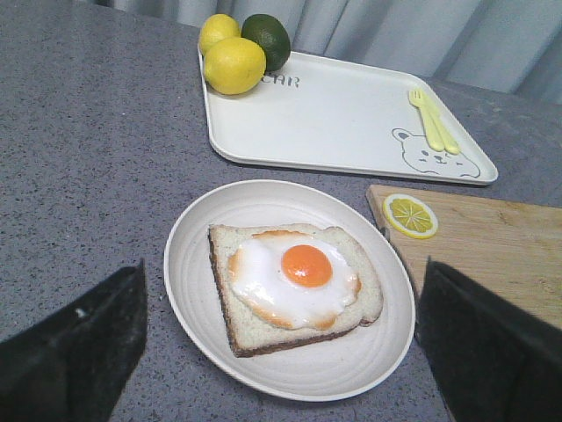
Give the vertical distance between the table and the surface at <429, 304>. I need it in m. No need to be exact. 0.21
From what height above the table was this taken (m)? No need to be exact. 0.28
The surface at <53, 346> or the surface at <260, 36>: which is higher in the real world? surface at <53, 346>
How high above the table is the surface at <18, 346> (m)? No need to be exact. 0.21
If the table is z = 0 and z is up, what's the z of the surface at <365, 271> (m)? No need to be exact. 0.02
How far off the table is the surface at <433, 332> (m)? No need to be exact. 0.20
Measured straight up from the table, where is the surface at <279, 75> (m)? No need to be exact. 0.00
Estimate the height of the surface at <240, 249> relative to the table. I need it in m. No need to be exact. 0.03
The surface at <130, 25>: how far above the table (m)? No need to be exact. 0.00
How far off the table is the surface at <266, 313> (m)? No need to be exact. 0.02
